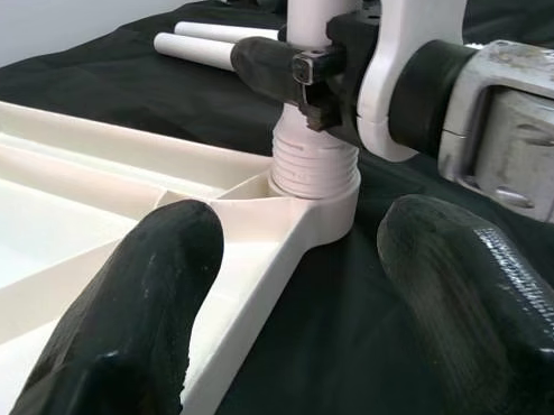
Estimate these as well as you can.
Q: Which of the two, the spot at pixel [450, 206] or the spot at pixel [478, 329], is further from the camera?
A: The spot at pixel [450, 206], it's more distant.
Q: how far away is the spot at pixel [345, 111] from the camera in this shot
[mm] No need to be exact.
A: Its depth is about 194 millimetres.
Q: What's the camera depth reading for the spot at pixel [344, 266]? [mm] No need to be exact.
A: Estimated at 265 millimetres.
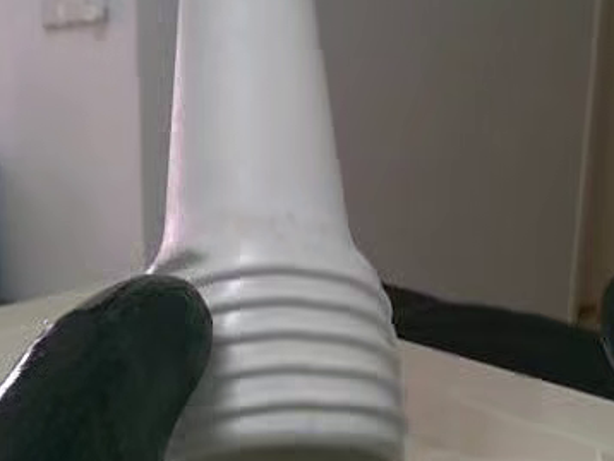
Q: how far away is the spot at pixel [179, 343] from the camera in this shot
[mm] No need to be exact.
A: Its depth is about 85 millimetres.
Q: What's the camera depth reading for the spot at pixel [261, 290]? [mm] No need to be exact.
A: Estimated at 101 millimetres.
